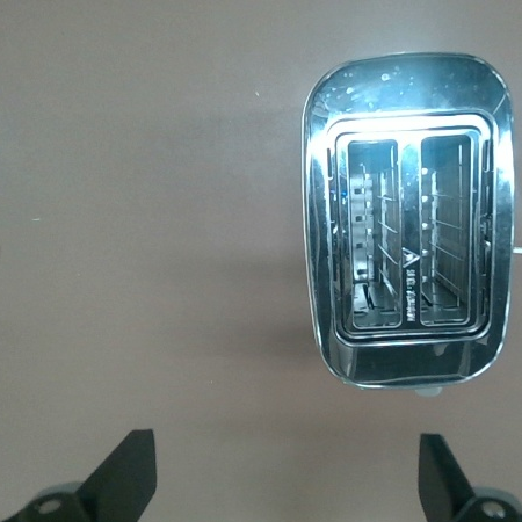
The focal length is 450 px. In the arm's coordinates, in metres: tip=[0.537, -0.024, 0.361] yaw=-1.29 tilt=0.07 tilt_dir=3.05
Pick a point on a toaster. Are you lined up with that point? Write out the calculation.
Toaster: pixel (411, 222)
Where the gripper would land: (310, 313)
Gap right in the image ≈ 0.077 m
Gap up in the image ≈ 0.071 m
Image right, in the arm's axes = (cos(yaw), sin(yaw)) = (cos(-1.29), sin(-1.29)) = (0.277, -0.961)
Image up, in the arm's axes = (-sin(yaw), cos(yaw)) = (0.961, 0.277)
Move = gap right × image right + gap up × image up = 0.077 × (0.277, -0.961) + 0.071 × (0.961, 0.277) = (0.090, -0.054) m
Target = tip + move = (0.537, -0.024) + (0.090, -0.054) = (0.627, -0.078) m
Length of the move = √(0.090² + (-0.054)²) = 0.105 m
Lined up (within 0.02 m)? 0.105 ≥ 0.02, so no
